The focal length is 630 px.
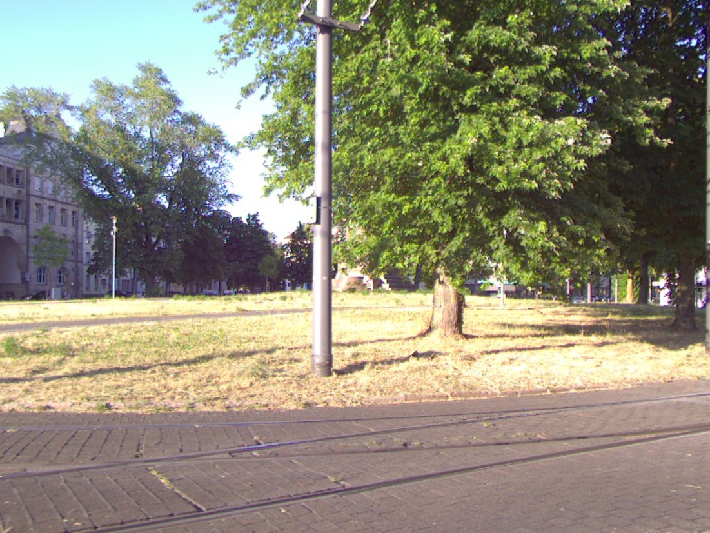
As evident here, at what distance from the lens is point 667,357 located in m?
12.8

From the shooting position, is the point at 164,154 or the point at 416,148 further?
the point at 164,154

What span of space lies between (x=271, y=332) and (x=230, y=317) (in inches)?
194

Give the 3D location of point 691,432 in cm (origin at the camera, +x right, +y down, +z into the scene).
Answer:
(343, 165, 705)

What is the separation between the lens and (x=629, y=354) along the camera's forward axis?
1308 centimetres

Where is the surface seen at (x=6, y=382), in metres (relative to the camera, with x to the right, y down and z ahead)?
(-4.60, 1.47, 7.84)

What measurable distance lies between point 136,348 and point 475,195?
6.83 metres

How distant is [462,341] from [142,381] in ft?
23.3

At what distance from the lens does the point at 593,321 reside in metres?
21.2

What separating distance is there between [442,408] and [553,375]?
302 cm

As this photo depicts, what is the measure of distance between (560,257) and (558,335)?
2630mm

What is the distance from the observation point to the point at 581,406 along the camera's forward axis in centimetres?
837

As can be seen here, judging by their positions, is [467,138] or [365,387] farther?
[467,138]

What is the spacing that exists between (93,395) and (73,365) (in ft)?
7.90

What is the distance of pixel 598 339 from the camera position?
593 inches

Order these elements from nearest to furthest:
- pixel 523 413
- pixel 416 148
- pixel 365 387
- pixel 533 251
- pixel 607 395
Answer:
1. pixel 523 413
2. pixel 365 387
3. pixel 607 395
4. pixel 416 148
5. pixel 533 251

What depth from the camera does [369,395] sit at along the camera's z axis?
8.34 m

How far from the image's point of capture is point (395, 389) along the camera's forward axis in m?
8.65

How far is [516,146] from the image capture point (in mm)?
10901

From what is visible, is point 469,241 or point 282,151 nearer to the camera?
point 469,241

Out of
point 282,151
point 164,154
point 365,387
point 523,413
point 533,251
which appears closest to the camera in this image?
point 523,413

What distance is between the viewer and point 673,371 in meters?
11.8

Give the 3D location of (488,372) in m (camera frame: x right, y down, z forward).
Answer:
(1.99, 1.54, 9.98)
